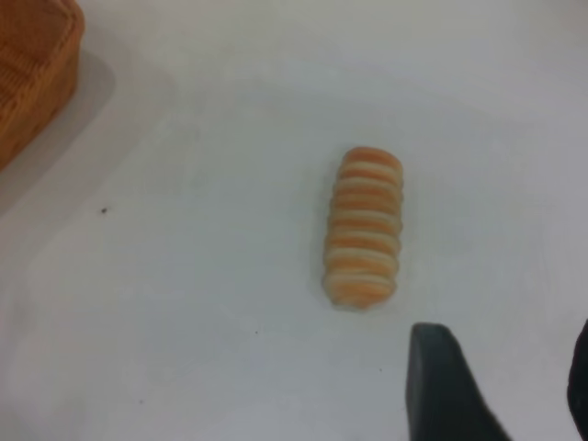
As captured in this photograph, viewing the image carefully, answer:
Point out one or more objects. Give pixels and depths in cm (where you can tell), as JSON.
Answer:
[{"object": "bread", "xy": [366, 225], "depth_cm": 46.2}, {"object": "basket", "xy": [32, 73]}]

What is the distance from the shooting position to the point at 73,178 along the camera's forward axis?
0.514 metres

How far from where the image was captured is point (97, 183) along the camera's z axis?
0.513m

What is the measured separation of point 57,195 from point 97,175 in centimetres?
3.9

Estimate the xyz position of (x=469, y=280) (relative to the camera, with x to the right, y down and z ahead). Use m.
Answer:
(0.156, 0.048, 0.487)

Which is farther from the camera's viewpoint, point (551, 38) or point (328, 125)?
point (551, 38)

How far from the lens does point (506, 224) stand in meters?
0.509

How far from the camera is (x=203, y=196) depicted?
511mm

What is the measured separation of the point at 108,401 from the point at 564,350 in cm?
37.0

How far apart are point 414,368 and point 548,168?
0.481m

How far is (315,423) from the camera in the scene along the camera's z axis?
0.436 meters

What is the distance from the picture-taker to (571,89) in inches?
22.48

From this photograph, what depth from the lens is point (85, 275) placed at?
478 mm

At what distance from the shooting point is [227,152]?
53.0cm

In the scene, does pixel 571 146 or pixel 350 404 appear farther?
pixel 571 146

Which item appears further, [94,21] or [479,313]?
[94,21]

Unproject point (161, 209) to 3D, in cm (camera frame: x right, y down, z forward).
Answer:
(-11.5, -1.5, 50.5)

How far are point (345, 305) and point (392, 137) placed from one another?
0.176 metres
